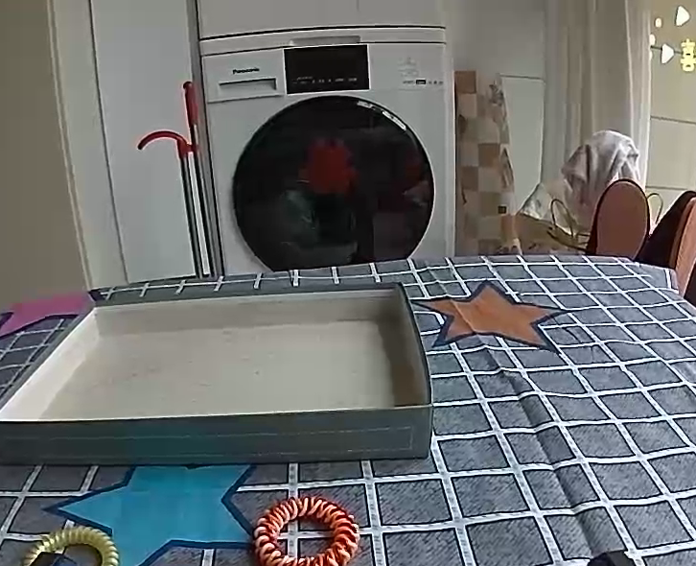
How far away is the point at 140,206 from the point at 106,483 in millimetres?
1224

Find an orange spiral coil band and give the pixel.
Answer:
(305, 536)

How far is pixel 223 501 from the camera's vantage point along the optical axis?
1.008 feet

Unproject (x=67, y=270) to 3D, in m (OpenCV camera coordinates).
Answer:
(-0.591, -0.045, 1.157)

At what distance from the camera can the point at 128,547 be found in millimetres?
271

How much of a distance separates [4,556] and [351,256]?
128.1 cm

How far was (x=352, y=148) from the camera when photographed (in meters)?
1.42

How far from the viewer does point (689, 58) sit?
4.002 ft

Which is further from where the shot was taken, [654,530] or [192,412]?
[192,412]

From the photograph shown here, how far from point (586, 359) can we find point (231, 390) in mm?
280

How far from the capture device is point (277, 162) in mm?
1416

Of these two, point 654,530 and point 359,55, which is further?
point 359,55

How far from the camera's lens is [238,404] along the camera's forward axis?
0.40 meters

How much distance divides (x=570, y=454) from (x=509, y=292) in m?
0.28

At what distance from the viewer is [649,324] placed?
1.675 feet

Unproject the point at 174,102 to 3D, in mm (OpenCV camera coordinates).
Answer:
(-415, -456, 1366)

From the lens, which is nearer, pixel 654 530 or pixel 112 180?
pixel 654 530

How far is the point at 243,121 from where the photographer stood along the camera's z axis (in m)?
1.38
